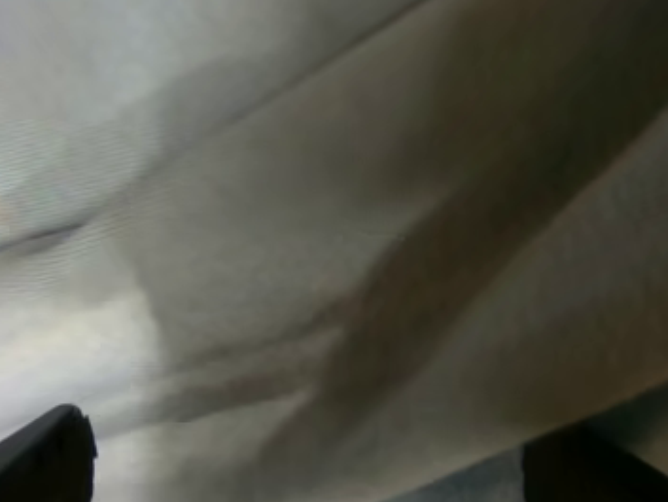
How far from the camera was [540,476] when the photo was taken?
9.4cm

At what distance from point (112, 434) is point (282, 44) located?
102 millimetres

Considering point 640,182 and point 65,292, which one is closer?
point 640,182

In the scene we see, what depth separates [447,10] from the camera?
84 millimetres

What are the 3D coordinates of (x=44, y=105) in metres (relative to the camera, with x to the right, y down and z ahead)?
(-0.052, -0.026, 0.106)

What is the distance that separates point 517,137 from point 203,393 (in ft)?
0.27

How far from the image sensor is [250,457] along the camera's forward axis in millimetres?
132

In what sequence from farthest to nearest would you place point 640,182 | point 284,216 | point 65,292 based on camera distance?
point 65,292
point 284,216
point 640,182

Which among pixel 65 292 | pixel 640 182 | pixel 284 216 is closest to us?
pixel 640 182

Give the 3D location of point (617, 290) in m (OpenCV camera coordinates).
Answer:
(0.037, 0.005, 0.083)

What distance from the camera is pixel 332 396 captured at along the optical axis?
119 mm

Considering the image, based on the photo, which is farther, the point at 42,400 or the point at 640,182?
the point at 42,400

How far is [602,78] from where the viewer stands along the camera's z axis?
84 millimetres

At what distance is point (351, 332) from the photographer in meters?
0.11

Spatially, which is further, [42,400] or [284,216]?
[42,400]

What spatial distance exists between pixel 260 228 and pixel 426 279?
3.0 centimetres

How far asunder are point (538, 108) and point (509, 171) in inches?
0.41

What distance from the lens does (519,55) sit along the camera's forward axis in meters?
0.09

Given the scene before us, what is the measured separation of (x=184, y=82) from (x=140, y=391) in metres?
0.07

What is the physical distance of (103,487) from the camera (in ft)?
0.50

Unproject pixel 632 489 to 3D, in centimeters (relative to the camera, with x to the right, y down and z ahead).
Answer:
(3.3, 2.6, 7.0)

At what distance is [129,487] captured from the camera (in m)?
0.15

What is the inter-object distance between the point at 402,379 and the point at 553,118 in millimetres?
50
